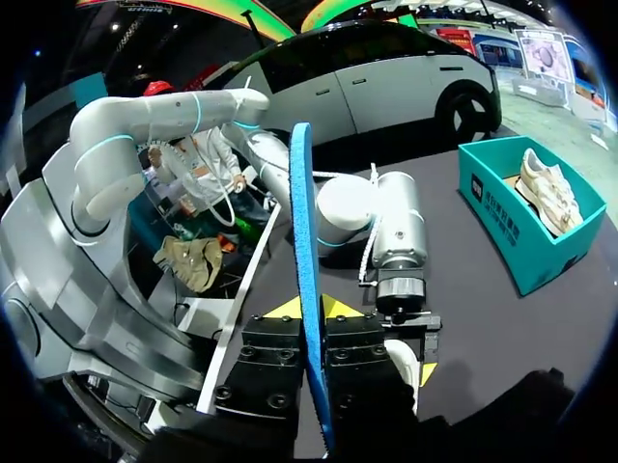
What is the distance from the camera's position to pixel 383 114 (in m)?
2.049

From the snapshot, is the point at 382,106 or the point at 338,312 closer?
the point at 338,312

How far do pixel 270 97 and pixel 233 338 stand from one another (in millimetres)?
2487

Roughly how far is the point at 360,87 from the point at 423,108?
79.2 cm

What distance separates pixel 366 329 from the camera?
7.7 centimetres

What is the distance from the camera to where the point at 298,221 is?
87mm

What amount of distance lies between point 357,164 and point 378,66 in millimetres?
1292

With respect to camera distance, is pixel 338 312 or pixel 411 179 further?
pixel 411 179

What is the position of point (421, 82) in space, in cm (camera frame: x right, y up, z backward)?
(124.6, 161.1, -170.5)

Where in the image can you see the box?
[526,231]

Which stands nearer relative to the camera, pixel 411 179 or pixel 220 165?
pixel 411 179

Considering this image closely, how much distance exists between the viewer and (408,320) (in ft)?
0.793

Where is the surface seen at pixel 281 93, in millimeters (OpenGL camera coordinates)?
(-378, 1530, -2061)

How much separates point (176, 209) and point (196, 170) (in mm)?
1273

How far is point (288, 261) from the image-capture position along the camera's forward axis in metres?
0.545

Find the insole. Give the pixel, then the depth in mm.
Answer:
(301,251), 87 mm

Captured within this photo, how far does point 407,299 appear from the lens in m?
0.212

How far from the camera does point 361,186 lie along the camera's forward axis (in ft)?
1.141

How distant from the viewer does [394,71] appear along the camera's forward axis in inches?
67.06
